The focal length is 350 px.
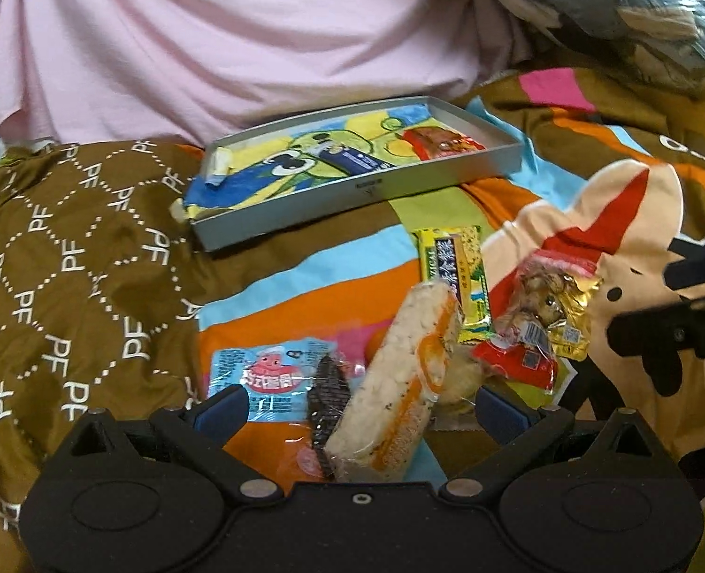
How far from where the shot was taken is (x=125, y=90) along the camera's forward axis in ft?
1.26

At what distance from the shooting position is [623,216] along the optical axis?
0.26 meters

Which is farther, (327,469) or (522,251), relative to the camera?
(522,251)

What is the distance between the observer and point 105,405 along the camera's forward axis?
19.0cm

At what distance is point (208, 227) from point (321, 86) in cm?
30.3

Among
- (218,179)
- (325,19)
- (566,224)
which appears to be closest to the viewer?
(566,224)

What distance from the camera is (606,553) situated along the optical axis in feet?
0.10

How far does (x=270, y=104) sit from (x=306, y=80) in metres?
0.06

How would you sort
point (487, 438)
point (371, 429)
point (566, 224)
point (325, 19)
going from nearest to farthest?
1. point (371, 429)
2. point (487, 438)
3. point (566, 224)
4. point (325, 19)

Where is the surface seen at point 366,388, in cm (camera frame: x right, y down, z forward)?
(0.7, 5.1, 17.2)

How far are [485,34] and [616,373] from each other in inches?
24.81

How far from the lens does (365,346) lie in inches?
9.88

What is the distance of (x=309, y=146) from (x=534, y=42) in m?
0.51

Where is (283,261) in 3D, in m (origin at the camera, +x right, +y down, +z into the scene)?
(-0.063, -0.023, 0.318)

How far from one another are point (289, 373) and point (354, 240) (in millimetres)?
135

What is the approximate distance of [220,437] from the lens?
10.8 centimetres

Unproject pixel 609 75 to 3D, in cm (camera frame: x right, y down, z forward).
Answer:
(39.3, -33.5, 35.9)

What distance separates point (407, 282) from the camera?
28.2 centimetres

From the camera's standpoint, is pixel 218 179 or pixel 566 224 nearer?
pixel 566 224

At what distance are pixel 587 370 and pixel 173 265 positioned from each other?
0.34m

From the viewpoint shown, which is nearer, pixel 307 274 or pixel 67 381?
pixel 67 381

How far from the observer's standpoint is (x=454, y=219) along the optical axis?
31.1 cm

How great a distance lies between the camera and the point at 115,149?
31.1 cm
